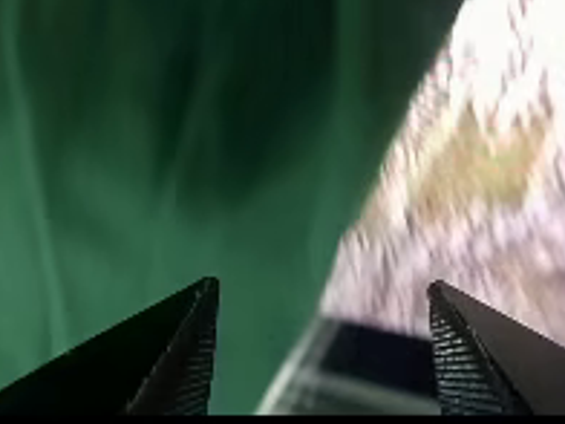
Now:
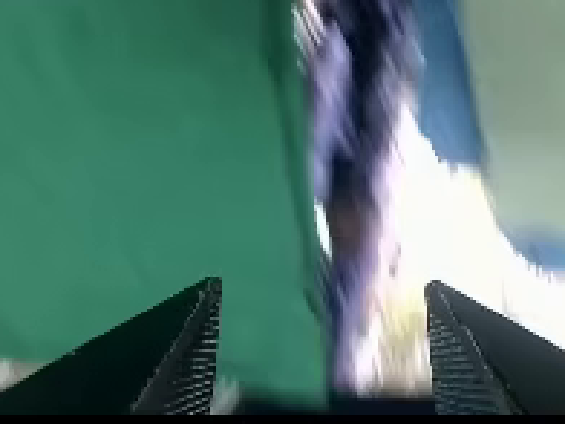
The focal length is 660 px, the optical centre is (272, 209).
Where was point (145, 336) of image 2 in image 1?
on the gripper
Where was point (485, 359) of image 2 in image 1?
on the gripper
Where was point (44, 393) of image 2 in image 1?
on the gripper
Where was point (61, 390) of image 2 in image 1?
on the gripper
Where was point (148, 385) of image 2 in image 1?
on the gripper
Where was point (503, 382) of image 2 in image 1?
on the gripper
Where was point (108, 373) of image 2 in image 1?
on the gripper
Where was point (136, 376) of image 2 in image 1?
on the gripper
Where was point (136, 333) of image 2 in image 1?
on the gripper
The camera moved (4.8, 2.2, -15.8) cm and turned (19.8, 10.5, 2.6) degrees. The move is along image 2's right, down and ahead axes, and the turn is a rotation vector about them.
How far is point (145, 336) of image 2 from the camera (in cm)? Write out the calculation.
Same point in image 1: it moves with the camera, so can't triangulate
Depth by eye ≈ 13.3 cm
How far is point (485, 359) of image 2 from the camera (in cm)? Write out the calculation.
Same point in image 1: it moves with the camera, so can't triangulate
Depth by eye ≈ 12.7 cm
